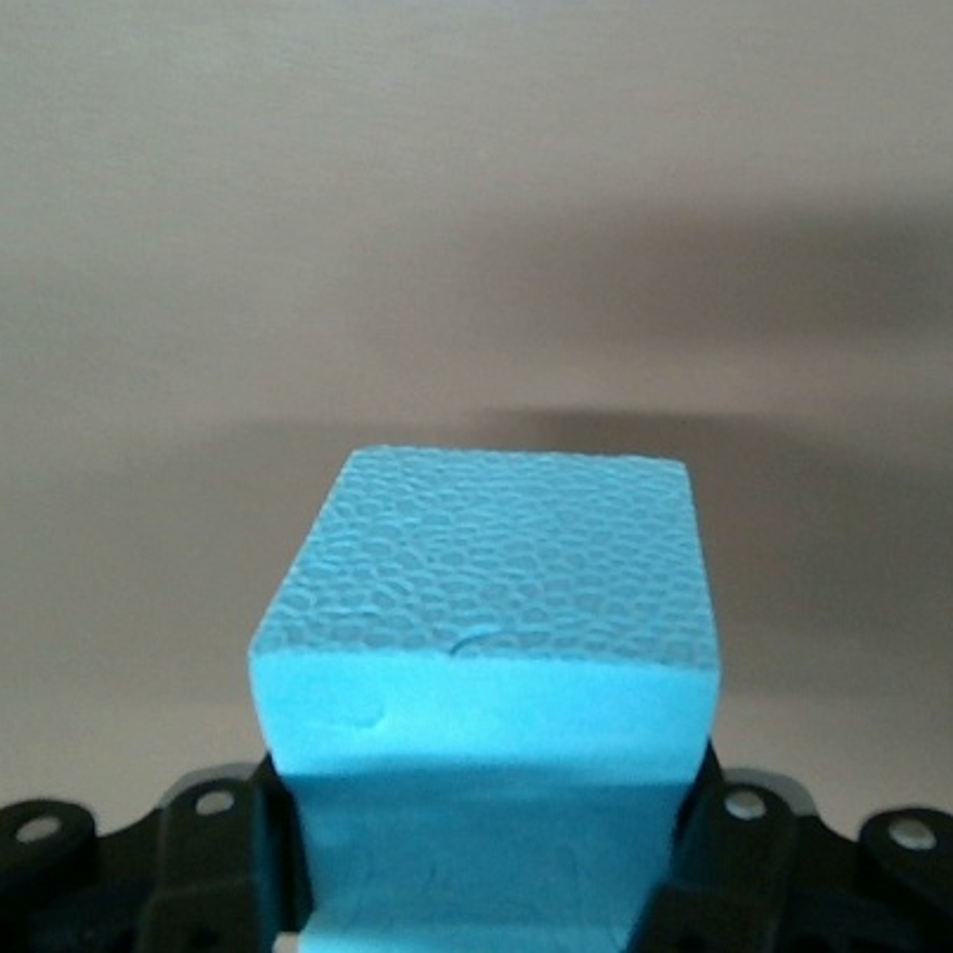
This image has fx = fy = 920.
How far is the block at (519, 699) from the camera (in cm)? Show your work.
Actual size: about 5.8 cm
Opposite edges: (254, 699), (715, 699)
Size in the image = 715 - 254 = 461 px
Distance from the camera = focal length * actual size / size in the image = 920 * 5.8 / 461 = 11.6 cm
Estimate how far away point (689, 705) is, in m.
0.115
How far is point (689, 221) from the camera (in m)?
0.206
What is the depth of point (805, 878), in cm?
10.3
